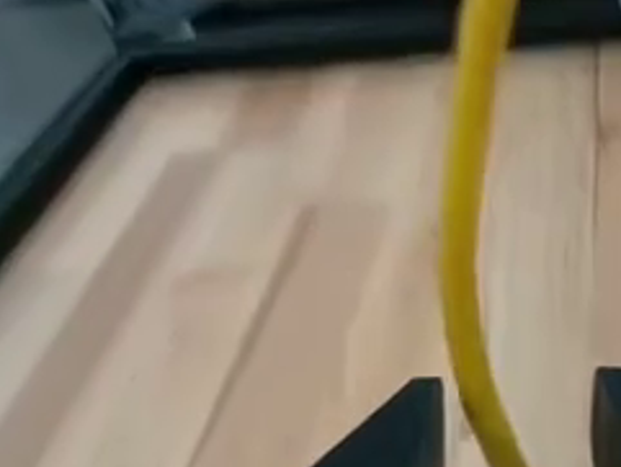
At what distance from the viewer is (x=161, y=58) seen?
0.514 metres

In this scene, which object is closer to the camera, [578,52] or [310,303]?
[310,303]

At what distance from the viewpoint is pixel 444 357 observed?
29.3 cm

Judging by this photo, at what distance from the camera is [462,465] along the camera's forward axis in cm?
25.7

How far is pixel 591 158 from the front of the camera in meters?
0.355

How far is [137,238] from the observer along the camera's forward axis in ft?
1.319

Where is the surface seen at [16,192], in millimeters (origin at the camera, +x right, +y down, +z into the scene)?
(-140, -19, 434)

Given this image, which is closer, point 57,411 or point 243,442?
point 243,442

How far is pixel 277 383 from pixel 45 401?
9.3 centimetres

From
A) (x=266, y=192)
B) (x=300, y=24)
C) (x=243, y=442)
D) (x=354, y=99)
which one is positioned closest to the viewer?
(x=243, y=442)

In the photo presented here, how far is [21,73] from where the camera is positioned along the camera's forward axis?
2.543 m

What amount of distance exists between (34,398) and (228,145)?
0.542ft

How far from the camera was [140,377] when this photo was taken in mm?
330

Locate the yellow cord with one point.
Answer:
(477, 187)

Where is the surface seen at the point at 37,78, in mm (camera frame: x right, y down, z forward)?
(-742, -426, 2485)

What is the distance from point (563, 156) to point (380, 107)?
0.109 metres

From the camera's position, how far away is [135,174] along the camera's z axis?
449 mm

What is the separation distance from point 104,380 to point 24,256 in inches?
4.23
